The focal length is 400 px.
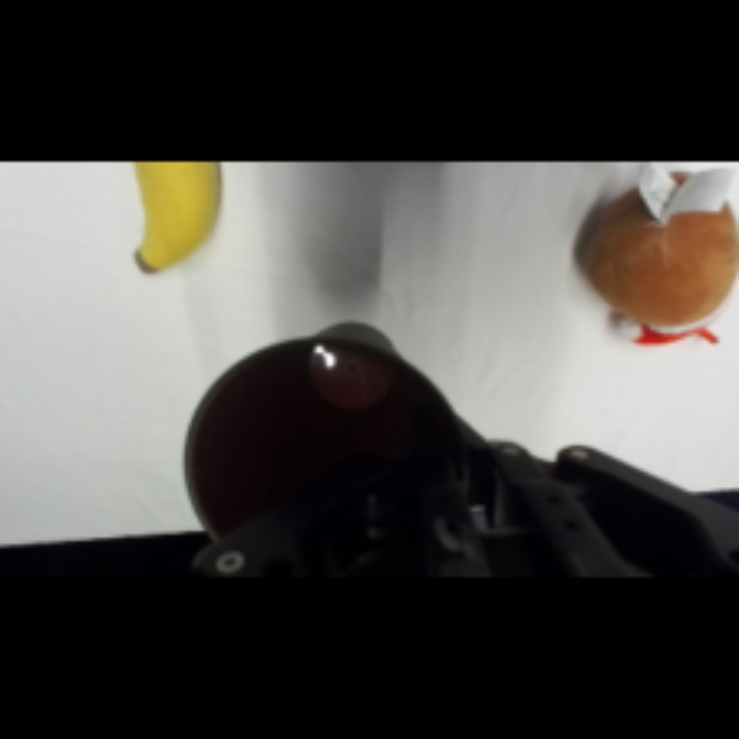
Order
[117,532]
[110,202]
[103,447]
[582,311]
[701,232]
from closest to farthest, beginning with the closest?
[701,232] < [110,202] < [582,311] < [103,447] < [117,532]

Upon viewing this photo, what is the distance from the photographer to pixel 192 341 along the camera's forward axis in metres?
0.363

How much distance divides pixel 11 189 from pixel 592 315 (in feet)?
1.611

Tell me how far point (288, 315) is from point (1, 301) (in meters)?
0.243

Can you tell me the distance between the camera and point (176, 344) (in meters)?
0.364

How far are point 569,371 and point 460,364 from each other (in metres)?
0.109

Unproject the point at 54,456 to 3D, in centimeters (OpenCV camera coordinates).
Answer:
(-32.4, 8.5, 40.8)

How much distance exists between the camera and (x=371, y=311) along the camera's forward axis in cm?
35.8

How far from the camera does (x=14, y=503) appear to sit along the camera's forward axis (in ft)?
1.409

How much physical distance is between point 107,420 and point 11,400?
0.281ft

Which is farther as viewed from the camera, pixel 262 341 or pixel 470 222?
pixel 262 341

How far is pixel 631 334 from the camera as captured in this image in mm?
350

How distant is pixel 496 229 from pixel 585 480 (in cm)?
26.9

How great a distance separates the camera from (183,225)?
0.958ft

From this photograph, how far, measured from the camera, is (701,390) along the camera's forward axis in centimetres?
40.7

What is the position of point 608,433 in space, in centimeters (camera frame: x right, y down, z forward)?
(25.3, 6.3, 42.5)

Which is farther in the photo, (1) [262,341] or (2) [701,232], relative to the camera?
(1) [262,341]

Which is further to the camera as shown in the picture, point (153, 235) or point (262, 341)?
point (262, 341)

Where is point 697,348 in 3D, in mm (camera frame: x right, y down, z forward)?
(317, -26, 387)

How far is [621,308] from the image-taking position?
0.318 m

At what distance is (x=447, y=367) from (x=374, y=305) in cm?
9.4

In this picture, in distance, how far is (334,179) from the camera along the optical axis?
1.024ft

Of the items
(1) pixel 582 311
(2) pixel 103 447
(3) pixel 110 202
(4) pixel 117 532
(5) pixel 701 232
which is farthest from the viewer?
(4) pixel 117 532
